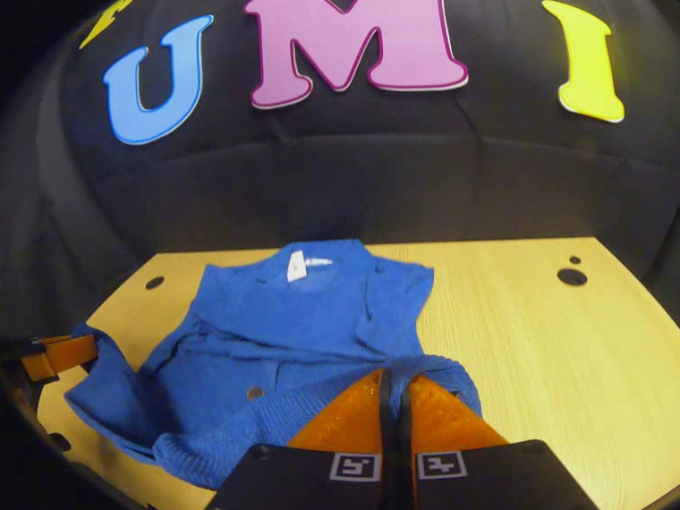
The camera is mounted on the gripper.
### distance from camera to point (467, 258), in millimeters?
Looking through the camera, point (467, 258) is about 453mm away.

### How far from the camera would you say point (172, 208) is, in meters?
Point (172, 208) sits 0.627m from the camera.

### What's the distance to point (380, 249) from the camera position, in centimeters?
The distance from the camera to point (380, 249) is 56.0cm.

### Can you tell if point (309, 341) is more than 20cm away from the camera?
Yes

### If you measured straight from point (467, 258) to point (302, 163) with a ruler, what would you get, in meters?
The actual distance between point (467, 258) and point (302, 163) is close to 0.350m.

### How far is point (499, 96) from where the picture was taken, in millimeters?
The estimated depth of point (499, 96) from the camera is 328mm.

